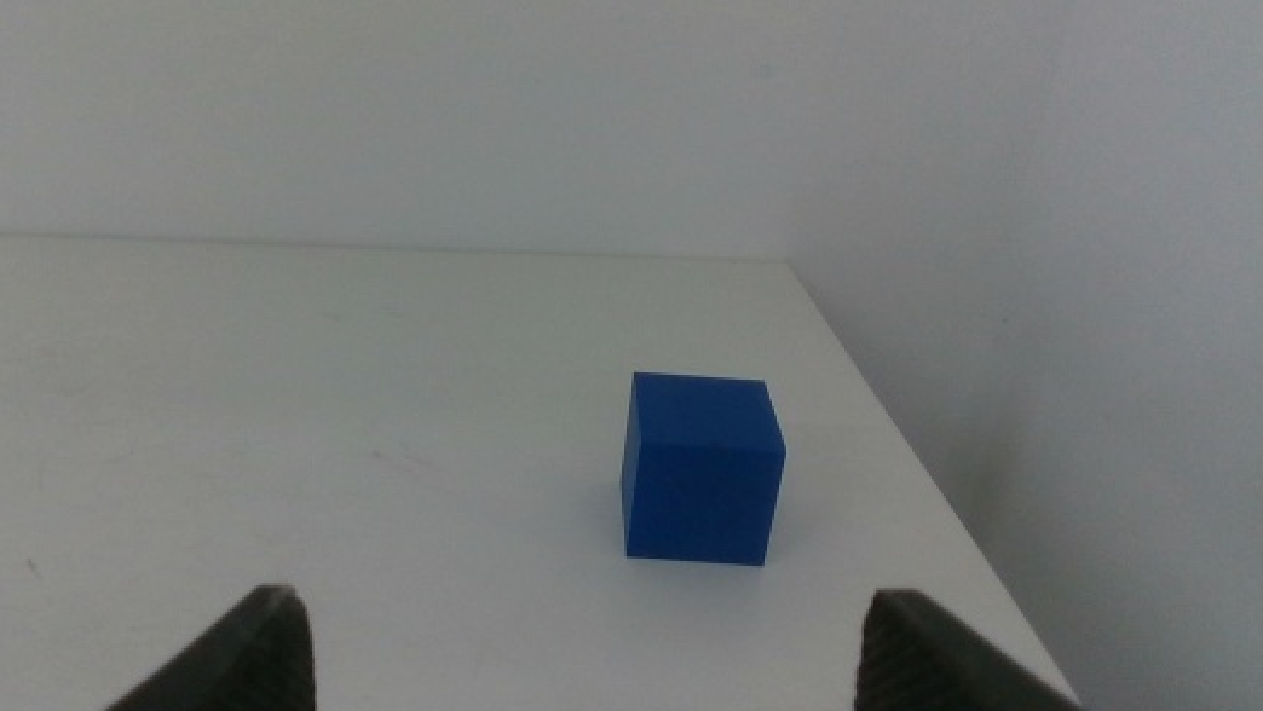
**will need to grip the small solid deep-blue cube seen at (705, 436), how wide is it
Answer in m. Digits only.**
0.052

